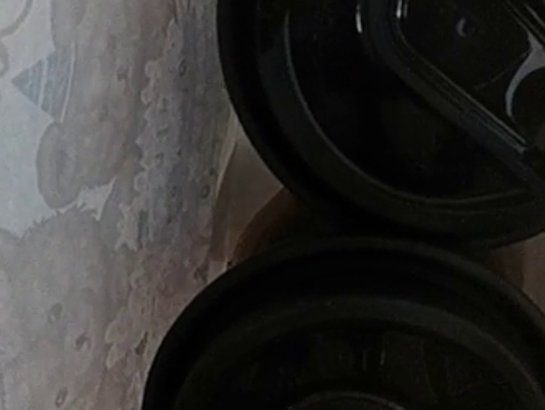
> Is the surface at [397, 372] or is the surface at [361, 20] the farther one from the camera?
the surface at [361, 20]
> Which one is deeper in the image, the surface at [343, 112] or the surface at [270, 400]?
the surface at [343, 112]
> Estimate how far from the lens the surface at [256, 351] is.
8.6 cm
